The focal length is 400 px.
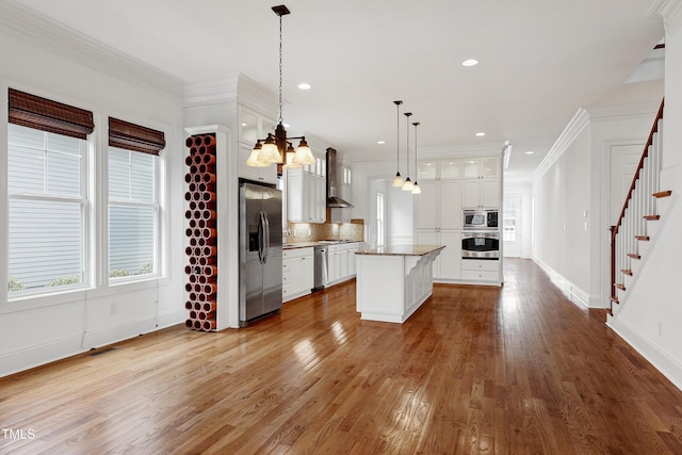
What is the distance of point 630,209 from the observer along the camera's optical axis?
4.45 metres

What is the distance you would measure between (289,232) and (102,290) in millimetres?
3963

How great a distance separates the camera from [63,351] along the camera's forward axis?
3.64 meters

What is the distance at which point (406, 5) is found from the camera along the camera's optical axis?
313cm

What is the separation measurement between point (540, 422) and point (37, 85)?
180 inches

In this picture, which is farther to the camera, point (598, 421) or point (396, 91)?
point (396, 91)

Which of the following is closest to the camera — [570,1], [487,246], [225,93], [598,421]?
[598,421]

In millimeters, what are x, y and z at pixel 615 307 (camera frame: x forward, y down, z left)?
(4648, 920, -3160)

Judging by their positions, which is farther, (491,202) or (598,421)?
(491,202)

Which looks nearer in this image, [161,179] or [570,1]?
[570,1]

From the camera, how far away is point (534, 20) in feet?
11.0

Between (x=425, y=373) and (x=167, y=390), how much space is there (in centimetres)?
199

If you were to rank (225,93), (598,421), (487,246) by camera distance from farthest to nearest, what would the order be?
(487,246)
(225,93)
(598,421)

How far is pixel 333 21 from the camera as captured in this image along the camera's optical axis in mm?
3363

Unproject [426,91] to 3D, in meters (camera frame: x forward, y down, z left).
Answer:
(5.04, -1.70, -1.07)

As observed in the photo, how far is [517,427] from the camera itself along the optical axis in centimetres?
239

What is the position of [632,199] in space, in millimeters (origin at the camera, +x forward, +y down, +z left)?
(4371, -300, -3156)

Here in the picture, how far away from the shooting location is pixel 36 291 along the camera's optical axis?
347 cm

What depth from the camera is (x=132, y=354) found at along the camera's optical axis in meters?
3.78

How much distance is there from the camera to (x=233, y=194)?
4715 mm

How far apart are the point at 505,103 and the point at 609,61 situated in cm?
144

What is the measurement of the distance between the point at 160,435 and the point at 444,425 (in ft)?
5.44

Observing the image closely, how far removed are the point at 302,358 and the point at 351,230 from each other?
5.86 m
